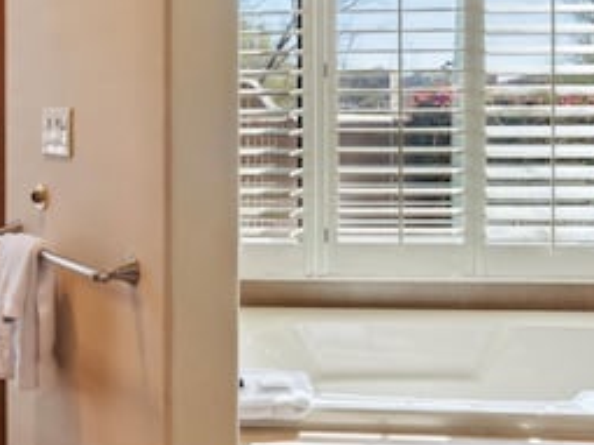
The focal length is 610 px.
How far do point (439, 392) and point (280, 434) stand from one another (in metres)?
0.95

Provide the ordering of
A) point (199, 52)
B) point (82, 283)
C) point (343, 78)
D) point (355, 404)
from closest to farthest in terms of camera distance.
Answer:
point (199, 52) → point (82, 283) → point (355, 404) → point (343, 78)

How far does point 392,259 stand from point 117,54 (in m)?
1.47

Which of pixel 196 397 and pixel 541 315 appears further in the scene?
pixel 541 315

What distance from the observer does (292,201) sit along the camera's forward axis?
2359 mm

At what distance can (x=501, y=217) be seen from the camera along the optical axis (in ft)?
7.58

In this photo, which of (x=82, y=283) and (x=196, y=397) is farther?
(x=82, y=283)

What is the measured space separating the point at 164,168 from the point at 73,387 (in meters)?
0.67

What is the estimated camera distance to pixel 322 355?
2.34 meters

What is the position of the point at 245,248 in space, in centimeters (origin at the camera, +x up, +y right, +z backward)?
(-8, -20, -240)

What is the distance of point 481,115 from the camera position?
7.39 feet

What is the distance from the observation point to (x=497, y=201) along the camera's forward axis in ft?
7.55

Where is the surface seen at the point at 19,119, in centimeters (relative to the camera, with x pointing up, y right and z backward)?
(28, -73, -158)

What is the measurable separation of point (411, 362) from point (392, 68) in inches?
42.3

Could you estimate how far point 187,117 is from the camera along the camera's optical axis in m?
1.06

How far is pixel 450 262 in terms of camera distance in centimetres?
237

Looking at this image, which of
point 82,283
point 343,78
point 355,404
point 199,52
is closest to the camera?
point 199,52

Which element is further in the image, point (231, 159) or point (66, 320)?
point (66, 320)

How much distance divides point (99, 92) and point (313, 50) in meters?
1.16

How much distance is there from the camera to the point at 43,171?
1.51m

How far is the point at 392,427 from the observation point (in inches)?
64.1

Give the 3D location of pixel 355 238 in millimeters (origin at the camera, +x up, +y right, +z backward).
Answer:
(-44, 216, -2366)

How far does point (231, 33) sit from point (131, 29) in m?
0.20
